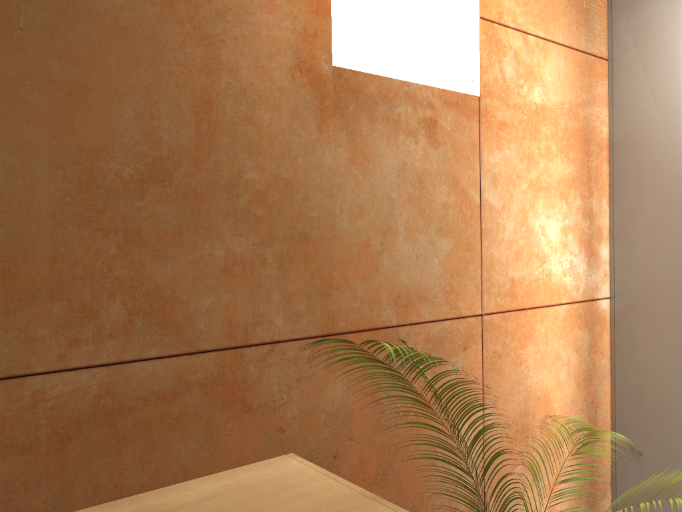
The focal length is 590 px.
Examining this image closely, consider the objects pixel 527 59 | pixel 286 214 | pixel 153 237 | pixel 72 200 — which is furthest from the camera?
pixel 527 59

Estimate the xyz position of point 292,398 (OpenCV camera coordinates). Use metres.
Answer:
(-0.12, 0.36, 1.50)

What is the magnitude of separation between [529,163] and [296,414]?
122cm

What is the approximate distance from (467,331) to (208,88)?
109cm

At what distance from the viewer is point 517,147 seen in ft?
6.74

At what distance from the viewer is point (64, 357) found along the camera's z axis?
1172 mm

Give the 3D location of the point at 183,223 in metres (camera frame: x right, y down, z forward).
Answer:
(-0.35, -0.07, 1.32)

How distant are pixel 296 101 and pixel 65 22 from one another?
549 mm

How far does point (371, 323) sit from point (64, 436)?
0.81m

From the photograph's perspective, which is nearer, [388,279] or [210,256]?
[210,256]

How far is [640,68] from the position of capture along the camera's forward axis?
2.31m

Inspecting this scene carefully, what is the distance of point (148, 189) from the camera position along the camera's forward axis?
4.18 ft

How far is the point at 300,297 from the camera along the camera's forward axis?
1.51 metres

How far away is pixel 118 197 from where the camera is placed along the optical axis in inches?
48.6

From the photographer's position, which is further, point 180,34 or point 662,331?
point 662,331

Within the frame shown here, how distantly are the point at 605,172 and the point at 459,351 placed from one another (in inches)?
42.9

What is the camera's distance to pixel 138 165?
4.13ft

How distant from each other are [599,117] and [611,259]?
577 millimetres

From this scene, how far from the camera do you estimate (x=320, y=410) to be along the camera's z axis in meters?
1.55

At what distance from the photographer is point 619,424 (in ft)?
7.91

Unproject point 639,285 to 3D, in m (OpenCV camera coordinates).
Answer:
(1.18, 0.11, 2.33)

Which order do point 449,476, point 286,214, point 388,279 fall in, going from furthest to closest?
point 449,476 > point 388,279 > point 286,214
